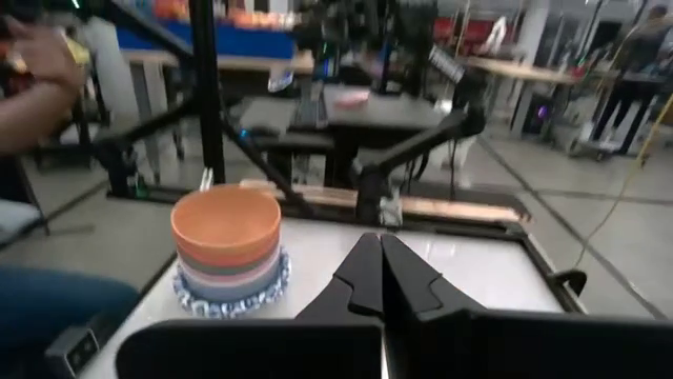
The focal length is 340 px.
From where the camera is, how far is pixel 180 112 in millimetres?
869

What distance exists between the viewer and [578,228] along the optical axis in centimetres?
298.4

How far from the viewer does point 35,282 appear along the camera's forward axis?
34.07 inches

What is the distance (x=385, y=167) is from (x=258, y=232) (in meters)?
0.366

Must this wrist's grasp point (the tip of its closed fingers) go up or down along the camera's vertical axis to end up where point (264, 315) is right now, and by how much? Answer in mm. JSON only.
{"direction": "down", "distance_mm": 191}

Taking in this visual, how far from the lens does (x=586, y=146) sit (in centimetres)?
486.6

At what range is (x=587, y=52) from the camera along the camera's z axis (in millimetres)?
4934

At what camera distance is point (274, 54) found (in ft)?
8.798

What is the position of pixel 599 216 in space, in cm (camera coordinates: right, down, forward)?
(250.5, 24.0, 325.0)

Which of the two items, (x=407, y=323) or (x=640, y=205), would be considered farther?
(x=640, y=205)

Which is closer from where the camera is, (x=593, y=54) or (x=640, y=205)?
(x=640, y=205)

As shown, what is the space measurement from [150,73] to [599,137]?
5.687 m

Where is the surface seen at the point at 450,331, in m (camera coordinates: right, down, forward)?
(0.016, 0.021, 0.050)

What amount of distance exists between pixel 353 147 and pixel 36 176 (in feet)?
11.265

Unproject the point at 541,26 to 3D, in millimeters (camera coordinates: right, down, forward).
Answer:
(3046, -2506, 5114)

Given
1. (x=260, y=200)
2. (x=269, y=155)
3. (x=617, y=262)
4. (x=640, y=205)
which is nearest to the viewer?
(x=260, y=200)

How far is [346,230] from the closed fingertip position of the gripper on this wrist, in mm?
737

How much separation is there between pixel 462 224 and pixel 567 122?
5415mm

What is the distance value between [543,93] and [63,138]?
629.2 centimetres

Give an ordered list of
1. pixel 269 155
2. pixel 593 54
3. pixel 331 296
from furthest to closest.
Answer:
pixel 593 54 > pixel 269 155 > pixel 331 296

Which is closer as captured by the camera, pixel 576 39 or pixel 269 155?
pixel 269 155

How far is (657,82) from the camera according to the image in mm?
4399

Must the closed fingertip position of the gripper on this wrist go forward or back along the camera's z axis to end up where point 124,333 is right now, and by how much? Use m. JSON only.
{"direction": "forward", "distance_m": 0.406}

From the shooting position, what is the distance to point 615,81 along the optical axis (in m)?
4.556

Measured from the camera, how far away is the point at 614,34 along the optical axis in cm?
471.3

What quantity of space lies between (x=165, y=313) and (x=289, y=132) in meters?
0.866

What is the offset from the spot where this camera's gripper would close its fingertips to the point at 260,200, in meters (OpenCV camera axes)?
(-0.143, -0.004, 0.449)
